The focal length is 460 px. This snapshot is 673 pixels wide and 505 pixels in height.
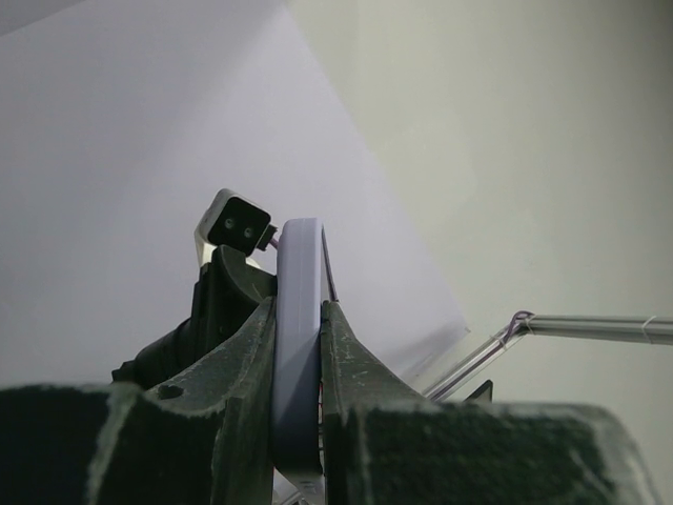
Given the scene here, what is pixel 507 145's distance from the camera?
1.168 metres

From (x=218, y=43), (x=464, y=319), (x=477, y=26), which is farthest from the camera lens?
(x=477, y=26)

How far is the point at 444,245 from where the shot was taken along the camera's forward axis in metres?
1.083

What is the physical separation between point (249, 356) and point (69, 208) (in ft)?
2.820

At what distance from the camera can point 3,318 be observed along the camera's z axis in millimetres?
760

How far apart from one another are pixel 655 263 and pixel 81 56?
1.513 m

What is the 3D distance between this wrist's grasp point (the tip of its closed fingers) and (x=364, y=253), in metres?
0.837

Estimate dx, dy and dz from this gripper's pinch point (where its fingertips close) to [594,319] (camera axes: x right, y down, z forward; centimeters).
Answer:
(45.4, 9.6, 63.9)

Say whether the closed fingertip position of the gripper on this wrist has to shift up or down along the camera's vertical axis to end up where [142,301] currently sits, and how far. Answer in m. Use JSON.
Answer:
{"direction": "down", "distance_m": 0.072}

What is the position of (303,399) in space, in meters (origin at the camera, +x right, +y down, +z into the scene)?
(-0.008, 0.035, 0.106)

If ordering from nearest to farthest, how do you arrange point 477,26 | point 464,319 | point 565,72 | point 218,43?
point 218,43 → point 464,319 → point 477,26 → point 565,72

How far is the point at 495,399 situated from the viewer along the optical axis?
1.089 m

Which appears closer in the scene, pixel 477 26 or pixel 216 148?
pixel 216 148

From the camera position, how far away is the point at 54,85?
0.824 metres

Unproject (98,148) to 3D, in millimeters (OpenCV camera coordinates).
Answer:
(-446, -194, 834)

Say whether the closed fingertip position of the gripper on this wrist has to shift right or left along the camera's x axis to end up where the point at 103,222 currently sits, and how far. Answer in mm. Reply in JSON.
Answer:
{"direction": "left", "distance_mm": 419}

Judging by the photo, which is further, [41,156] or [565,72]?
[565,72]

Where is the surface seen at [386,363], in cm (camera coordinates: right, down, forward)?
(10.7, 23.9, 97.9)

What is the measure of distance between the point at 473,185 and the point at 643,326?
21.02 inches

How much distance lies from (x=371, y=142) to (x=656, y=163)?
2.922 feet

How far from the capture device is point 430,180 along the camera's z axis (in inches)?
42.74

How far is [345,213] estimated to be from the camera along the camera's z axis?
0.975m

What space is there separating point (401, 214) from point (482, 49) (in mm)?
503

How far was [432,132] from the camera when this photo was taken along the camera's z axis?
1.098 m

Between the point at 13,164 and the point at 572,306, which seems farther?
the point at 572,306

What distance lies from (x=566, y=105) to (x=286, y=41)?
77.6 centimetres

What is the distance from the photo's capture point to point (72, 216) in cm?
80.8
